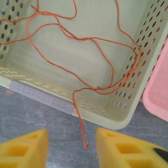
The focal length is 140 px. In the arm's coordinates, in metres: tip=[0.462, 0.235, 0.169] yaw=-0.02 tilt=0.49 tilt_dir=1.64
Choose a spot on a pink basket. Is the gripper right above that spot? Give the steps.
Pink basket: at (167, 95)
Where the gripper would land: (74, 115)
Error right in the image ≈ 0.158 m
Error up in the image ≈ 0.019 m
Image right, in the arm's axes = (cos(yaw), sin(yaw)) = (cos(-0.02), sin(-0.02)) = (1.000, -0.020)
Image up, in the arm's axes = (-sin(yaw), cos(yaw)) = (0.020, 1.000)
Move = error right * image right + error up * image up = 0.158 * (1.000, -0.020) + 0.019 * (0.020, 1.000) = (0.158, 0.016) m
New position = tip + move = (0.462, 0.235) + (0.158, 0.016) = (0.620, 0.251) m
Distance to move = sqrt(0.158^2 + 0.016^2) = 0.159 m
Lined up (within 0.02 m)? 0.159 >= 0.02, so no
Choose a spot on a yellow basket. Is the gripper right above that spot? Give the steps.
Yellow basket: at (45, 96)
Where the gripper would land: (74, 115)
Error right in the image ≈ -0.032 m
Error up in the image ≈ 0.022 m
Image right, in the arm's axes = (cos(yaw), sin(yaw)) = (cos(-0.02), sin(-0.02)) = (1.000, -0.020)
Image up, in the arm's axes = (-sin(yaw), cos(yaw)) = (0.020, 1.000)
Move = error right * image right + error up * image up = -0.032 * (1.000, -0.020) + 0.022 * (0.020, 1.000) = (-0.032, 0.023) m
New position = tip + move = (0.462, 0.235) + (-0.032, 0.023) = (0.430, 0.258) m
Distance to move = sqrt((-0.032)^2 + 0.023^2) = 0.039 m
Lined up (within 0.02 m)? 0.039 >= 0.02, so no
